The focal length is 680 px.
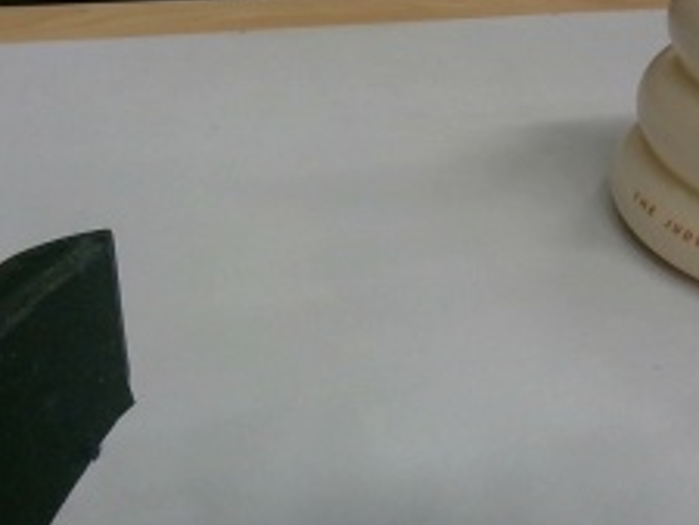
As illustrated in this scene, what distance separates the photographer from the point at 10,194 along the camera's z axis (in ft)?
0.829

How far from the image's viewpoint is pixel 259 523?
167mm

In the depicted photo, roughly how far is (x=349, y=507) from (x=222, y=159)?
0.156 metres

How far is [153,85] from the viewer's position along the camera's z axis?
318 mm

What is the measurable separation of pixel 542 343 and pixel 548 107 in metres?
0.157

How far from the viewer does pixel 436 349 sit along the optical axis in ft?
0.688

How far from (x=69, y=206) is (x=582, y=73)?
0.267m

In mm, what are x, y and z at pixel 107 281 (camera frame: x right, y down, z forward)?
(-28, 2, 81)

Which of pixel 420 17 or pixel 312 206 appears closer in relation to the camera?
pixel 312 206

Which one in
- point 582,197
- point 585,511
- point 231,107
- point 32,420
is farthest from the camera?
point 231,107

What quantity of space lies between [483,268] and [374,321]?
0.156ft

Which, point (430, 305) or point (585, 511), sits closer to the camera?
point (585, 511)

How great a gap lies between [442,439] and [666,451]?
0.208 feet

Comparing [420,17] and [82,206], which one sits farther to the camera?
[420,17]

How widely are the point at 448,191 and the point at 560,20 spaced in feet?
0.687

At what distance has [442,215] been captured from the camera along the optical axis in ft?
0.847

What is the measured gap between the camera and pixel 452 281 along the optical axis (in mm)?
233

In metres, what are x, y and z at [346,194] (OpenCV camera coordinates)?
(-0.001, -0.027, 0.266)

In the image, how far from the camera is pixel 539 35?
15.48 inches

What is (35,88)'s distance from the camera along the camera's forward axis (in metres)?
0.309

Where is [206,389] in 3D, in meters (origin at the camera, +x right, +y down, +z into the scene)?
(-0.040, 0.036, 0.194)

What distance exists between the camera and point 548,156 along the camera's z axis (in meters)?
0.294

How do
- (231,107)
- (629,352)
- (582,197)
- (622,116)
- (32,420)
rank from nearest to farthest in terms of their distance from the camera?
(32,420)
(629,352)
(582,197)
(231,107)
(622,116)
